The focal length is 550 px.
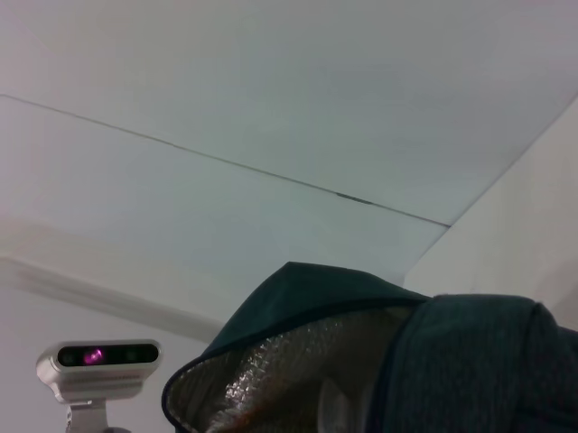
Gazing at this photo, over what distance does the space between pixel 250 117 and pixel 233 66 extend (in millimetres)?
73

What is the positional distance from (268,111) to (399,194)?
195mm

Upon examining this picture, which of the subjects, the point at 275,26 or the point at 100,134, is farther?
the point at 100,134

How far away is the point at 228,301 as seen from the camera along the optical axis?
105.0cm

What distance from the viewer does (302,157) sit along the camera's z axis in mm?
625

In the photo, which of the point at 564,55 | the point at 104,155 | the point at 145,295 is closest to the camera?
the point at 564,55

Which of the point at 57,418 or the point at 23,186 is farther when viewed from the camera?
the point at 57,418

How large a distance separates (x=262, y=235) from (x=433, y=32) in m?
0.418

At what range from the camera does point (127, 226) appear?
852 mm

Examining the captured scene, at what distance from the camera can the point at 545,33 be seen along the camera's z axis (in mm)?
415

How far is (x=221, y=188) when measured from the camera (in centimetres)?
69.1

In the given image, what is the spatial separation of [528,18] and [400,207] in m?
0.307

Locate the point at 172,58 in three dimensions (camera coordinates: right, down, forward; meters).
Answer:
(-0.115, -0.150, 0.516)

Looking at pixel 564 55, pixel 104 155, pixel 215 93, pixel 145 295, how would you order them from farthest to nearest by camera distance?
pixel 145 295 → pixel 104 155 → pixel 215 93 → pixel 564 55

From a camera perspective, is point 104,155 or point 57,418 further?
point 57,418

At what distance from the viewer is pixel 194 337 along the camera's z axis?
3.929 ft

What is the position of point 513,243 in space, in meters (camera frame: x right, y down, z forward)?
(0.198, 0.022, 0.500)

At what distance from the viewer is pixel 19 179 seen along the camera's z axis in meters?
0.792

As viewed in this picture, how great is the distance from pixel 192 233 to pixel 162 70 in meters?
0.334

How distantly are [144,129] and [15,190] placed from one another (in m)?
0.335

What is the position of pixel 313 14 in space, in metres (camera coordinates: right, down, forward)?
(0.015, -0.165, 0.445)

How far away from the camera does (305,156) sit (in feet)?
2.042

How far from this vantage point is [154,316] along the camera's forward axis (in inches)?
47.18
